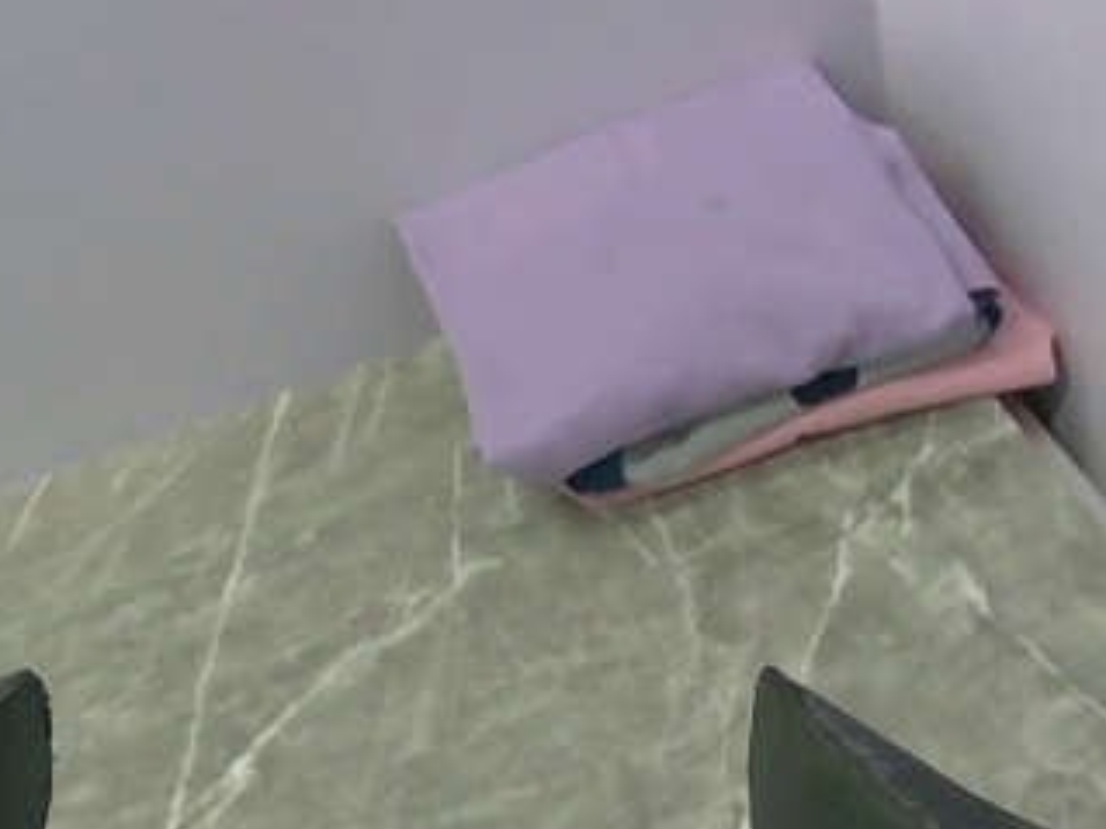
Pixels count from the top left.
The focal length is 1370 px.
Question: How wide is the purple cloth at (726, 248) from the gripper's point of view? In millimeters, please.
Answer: I'd put it at 215 millimeters.

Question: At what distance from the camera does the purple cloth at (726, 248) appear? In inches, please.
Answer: Around 24.7 inches.

